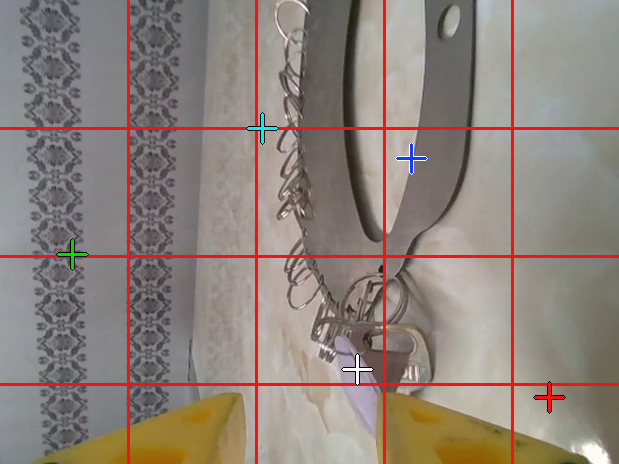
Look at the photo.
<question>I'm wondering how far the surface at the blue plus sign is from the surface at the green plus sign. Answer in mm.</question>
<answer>683</answer>
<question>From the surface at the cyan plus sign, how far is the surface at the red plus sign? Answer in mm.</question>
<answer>268</answer>
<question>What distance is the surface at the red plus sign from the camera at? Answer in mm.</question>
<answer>90</answer>
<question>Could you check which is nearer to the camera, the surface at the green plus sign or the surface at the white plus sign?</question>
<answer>surface at the white plus sign</answer>
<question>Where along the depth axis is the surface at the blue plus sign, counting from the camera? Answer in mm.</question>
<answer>141</answer>
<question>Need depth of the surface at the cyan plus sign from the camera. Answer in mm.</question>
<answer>323</answer>
